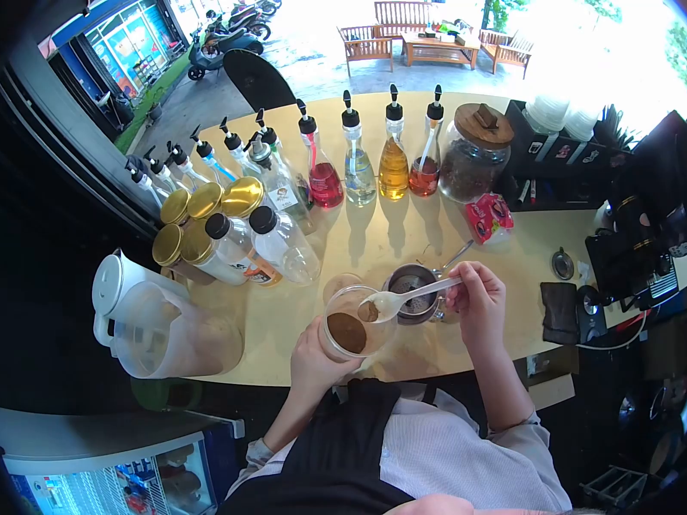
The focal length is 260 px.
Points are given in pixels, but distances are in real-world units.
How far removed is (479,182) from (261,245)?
18.42 inches

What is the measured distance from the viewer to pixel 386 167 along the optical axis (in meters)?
0.53

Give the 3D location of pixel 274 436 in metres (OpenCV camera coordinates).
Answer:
(-0.123, 0.304, 0.364)

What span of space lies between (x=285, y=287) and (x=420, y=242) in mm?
311

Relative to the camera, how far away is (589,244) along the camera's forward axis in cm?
48.3

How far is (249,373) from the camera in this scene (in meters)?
0.50

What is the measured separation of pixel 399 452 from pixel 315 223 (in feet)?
1.66

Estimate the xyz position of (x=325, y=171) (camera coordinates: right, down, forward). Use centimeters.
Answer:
(-3.9, -17.9, 52.8)

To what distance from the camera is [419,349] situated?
48.3 cm

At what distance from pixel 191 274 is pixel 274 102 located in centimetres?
76.8

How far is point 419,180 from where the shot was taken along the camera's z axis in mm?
554

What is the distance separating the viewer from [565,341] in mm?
428

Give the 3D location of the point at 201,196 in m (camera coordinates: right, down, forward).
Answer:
(-0.301, -0.130, 0.491)

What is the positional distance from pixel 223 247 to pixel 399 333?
38.2 centimetres

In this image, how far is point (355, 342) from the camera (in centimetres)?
45.3

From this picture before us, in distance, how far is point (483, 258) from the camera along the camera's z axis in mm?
528

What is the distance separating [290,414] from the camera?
14.78 inches
